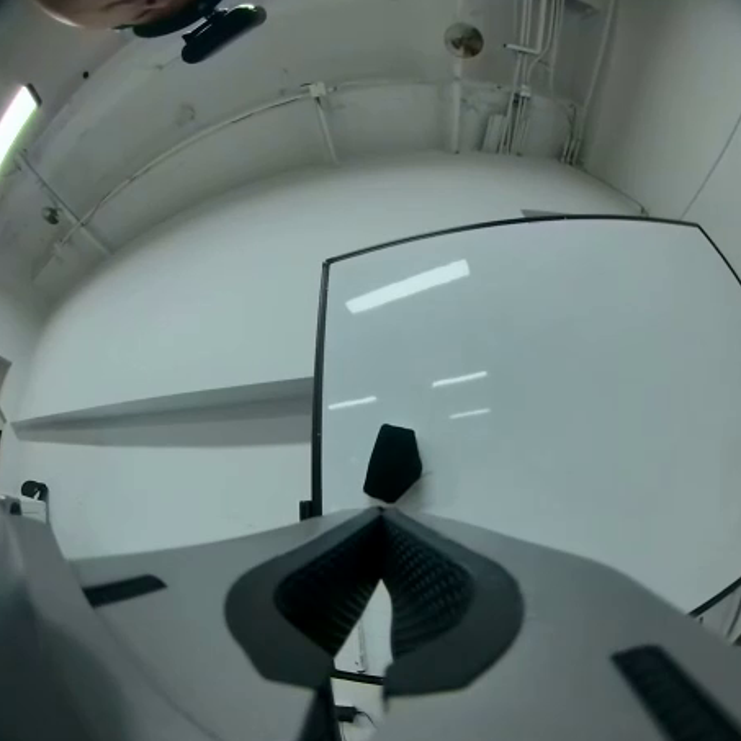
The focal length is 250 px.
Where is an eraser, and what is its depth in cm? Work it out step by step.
Position in the image: (393, 462)
Opposite edges: (371, 459), (422, 472)
Size in pixels = √((422 − 371)² + (472 − 459)²) = 53 px
Actual size ≈ 8.0 cm
Depth = focal length × actual size / size in pixels = 250 × 8.0 / 53 = 37.7 cm
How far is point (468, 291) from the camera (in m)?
0.46
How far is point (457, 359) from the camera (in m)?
0.42
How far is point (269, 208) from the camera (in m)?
1.14
